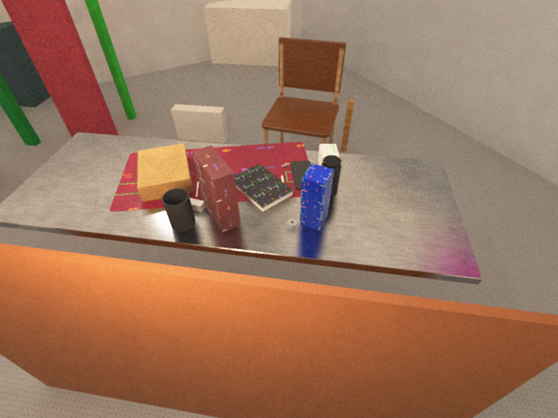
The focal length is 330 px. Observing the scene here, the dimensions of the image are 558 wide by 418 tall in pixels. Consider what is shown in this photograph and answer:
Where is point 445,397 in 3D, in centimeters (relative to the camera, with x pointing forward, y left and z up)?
(82.7, -41.1, -46.5)

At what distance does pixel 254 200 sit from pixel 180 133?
1909 millimetres

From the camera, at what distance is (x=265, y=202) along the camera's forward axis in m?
1.077

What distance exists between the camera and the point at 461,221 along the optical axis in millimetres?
1043

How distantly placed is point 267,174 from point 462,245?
2.144 ft

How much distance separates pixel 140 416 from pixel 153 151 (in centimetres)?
107.0

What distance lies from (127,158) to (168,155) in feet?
0.697

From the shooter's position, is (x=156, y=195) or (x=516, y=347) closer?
(x=516, y=347)

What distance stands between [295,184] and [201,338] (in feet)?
1.943

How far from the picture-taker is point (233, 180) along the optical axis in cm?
90.3

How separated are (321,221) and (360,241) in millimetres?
129

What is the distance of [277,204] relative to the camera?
110.1cm

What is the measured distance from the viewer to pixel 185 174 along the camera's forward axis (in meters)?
1.115

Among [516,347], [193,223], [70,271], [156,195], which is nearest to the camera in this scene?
[516,347]

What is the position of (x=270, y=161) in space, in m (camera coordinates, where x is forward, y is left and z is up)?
(1.267, 0.034, 0.182)

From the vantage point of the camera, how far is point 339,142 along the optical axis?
2.738 m

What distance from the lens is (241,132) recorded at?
112.49 inches

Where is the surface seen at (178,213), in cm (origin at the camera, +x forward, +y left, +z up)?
(96.4, 29.3, -1.1)

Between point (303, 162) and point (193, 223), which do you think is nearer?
point (193, 223)

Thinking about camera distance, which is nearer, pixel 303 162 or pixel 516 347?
pixel 516 347

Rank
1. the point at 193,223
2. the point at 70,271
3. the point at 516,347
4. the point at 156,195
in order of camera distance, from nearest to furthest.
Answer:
the point at 516,347, the point at 70,271, the point at 193,223, the point at 156,195

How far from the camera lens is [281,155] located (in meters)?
1.295

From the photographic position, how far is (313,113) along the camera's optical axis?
2165 millimetres
